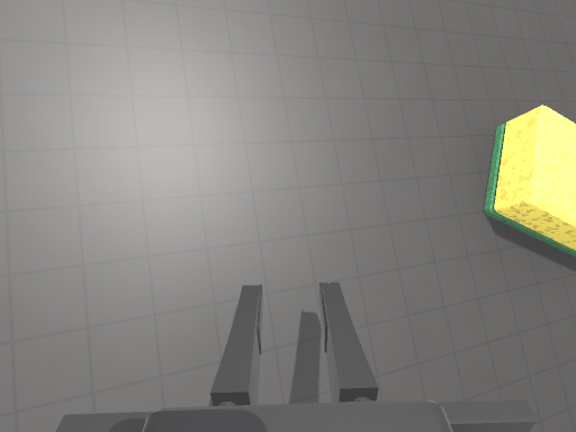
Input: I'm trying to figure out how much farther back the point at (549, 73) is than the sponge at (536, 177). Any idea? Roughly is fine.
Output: 7 cm
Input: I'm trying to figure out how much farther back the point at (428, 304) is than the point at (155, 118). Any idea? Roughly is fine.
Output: 3 cm
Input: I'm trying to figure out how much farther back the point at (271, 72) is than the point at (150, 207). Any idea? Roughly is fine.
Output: 3 cm
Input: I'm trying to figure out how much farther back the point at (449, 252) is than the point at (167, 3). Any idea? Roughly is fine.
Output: 3 cm
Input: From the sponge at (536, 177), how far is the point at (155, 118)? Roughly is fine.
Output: 20 cm
